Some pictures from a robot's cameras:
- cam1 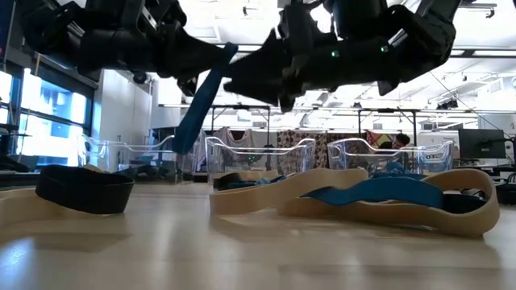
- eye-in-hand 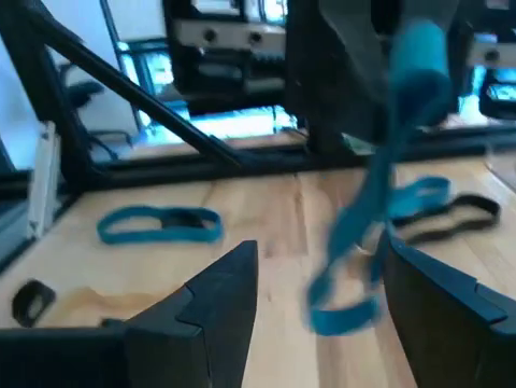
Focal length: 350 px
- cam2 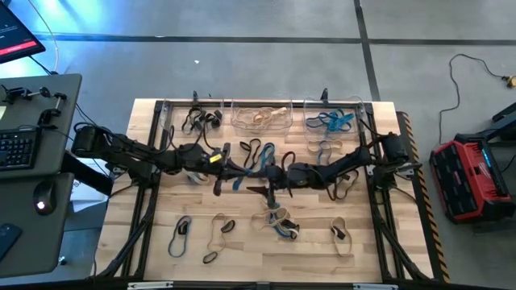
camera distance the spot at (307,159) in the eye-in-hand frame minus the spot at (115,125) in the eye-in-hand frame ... -3061 mm
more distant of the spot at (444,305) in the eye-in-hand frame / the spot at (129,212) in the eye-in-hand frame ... the spot at (129,212) in the eye-in-hand frame
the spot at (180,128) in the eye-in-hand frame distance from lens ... 476 mm
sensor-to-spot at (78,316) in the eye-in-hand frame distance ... 309 mm
